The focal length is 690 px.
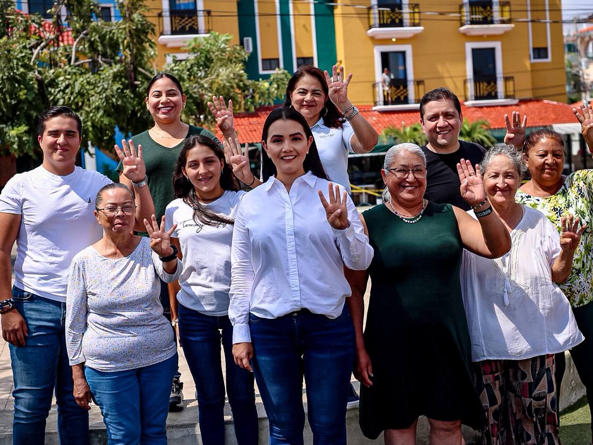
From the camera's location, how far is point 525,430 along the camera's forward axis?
3677mm

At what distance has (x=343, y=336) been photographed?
10.9 feet

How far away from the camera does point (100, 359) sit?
11.4ft

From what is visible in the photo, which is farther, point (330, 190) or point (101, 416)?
point (101, 416)

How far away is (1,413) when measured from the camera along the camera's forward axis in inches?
180

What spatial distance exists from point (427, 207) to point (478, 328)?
71 cm

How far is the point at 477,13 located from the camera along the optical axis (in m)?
26.7

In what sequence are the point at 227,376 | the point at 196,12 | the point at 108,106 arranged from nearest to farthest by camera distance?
the point at 227,376
the point at 108,106
the point at 196,12

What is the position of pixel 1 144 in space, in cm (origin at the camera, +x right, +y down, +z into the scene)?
(-594, -156, 1401)

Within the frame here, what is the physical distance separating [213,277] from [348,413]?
1.26 m

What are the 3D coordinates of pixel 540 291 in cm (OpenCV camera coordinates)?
(128, 36, 362)

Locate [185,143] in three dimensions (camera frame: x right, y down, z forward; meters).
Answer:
(-0.62, -0.44, 3.87)

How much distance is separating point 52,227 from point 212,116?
1130 centimetres

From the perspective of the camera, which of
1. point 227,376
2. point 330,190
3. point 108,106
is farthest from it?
point 108,106

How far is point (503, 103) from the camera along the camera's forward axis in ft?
88.0

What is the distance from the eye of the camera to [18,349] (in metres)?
3.69

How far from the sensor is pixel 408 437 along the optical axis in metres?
3.53

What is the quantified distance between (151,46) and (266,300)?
1150cm

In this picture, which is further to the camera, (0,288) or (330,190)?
(0,288)

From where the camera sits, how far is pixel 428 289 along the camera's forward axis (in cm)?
339

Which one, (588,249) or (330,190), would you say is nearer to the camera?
(330,190)

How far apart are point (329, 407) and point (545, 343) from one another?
3.94 feet

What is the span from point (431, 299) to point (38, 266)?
2.06 metres
